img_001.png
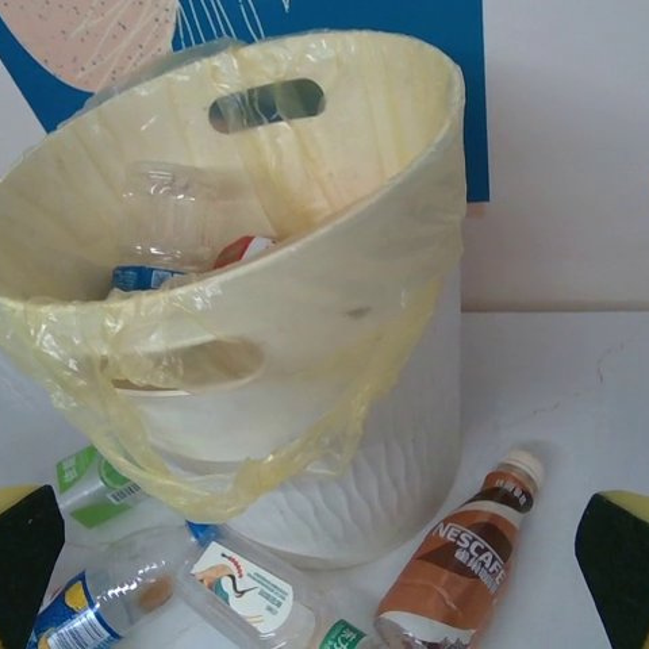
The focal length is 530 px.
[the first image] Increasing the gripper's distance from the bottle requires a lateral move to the left.
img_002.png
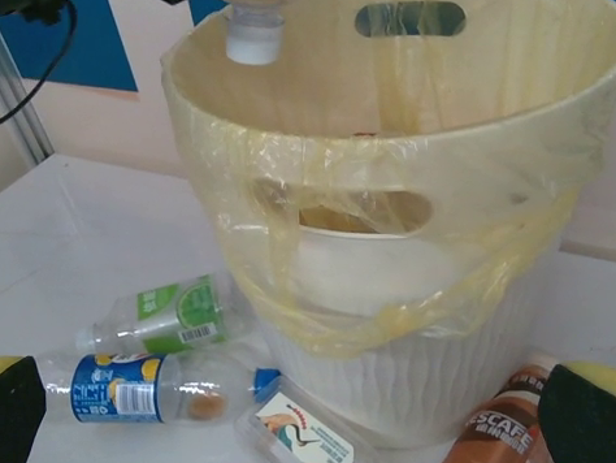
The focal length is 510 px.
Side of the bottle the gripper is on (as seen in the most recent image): right
